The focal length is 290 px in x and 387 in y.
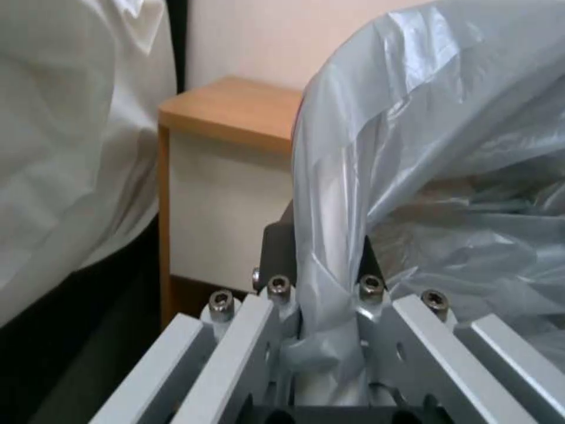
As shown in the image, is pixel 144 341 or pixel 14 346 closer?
pixel 14 346

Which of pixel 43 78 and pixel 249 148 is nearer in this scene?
pixel 43 78

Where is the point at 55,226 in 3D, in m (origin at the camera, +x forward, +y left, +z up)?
(0.188, 0.151, -0.008)

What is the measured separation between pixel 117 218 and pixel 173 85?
0.244 m

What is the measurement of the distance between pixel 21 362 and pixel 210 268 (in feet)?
0.632

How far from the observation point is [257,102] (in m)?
0.419

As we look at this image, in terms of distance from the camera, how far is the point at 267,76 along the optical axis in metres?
0.605

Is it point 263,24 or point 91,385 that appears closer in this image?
point 91,385

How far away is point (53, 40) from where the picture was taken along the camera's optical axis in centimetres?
15.0

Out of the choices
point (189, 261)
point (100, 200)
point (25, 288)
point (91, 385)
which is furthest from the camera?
point (91, 385)

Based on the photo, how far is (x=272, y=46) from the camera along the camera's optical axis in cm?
58.6

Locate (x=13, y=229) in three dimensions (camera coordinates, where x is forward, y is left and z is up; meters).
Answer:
(0.167, 0.158, -0.008)

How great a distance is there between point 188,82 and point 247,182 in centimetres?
38.3

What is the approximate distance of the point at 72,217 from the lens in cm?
27.6

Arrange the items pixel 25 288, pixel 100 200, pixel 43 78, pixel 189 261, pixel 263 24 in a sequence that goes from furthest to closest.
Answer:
pixel 263 24, pixel 189 261, pixel 100 200, pixel 25 288, pixel 43 78

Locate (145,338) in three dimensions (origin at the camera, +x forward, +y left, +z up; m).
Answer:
(0.622, 0.300, -0.208)

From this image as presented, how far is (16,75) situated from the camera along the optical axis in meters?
0.157

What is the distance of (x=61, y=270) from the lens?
0.273 m

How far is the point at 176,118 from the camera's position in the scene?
0.296m

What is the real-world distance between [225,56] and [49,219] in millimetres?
482

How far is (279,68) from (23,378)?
0.531 metres

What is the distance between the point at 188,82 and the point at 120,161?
0.311 meters

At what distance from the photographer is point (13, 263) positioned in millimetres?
171
